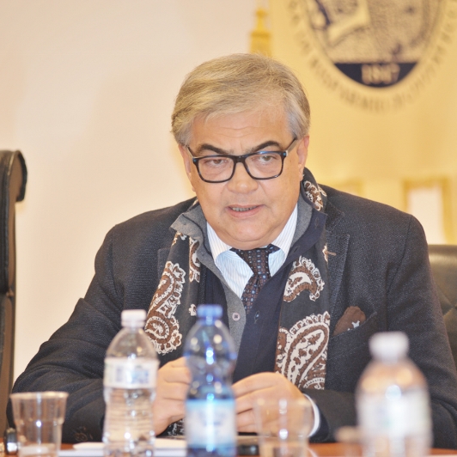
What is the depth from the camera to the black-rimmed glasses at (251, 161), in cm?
460.0
